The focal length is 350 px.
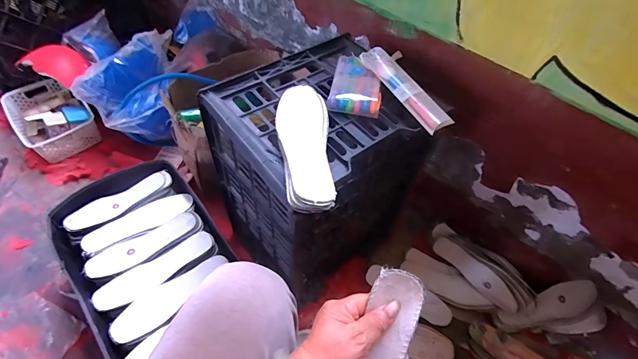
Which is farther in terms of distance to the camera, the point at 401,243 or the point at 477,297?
the point at 401,243

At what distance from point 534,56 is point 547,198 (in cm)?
29.4

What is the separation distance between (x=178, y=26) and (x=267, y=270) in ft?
3.53

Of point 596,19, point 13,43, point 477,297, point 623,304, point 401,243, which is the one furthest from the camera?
point 13,43

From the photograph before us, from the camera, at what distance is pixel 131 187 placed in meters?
0.82

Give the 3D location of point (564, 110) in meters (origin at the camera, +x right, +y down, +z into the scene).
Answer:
(0.419, -0.117, 0.588)

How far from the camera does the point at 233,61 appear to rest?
39.60 inches

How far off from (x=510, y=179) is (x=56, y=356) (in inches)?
41.00

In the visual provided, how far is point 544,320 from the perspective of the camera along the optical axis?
0.78m

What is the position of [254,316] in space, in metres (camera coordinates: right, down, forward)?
(-0.066, 0.141, 0.356)

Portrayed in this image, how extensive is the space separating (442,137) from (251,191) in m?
0.45

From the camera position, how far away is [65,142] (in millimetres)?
1027

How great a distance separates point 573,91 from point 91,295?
0.92 metres

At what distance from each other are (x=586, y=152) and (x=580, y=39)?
7.68 inches

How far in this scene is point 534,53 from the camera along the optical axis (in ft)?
1.85

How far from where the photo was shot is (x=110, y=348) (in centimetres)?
59.6

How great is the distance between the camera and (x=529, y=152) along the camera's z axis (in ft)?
2.21

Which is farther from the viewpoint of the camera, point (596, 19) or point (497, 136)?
point (497, 136)

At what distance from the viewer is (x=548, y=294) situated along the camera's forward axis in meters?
0.79

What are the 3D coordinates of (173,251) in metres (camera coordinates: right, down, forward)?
(-0.307, 0.152, 0.732)

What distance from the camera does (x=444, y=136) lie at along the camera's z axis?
0.77 meters

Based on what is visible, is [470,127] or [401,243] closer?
[470,127]

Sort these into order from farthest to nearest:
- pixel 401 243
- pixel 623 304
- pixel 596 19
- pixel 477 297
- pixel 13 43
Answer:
pixel 13 43 → pixel 401 243 → pixel 477 297 → pixel 623 304 → pixel 596 19
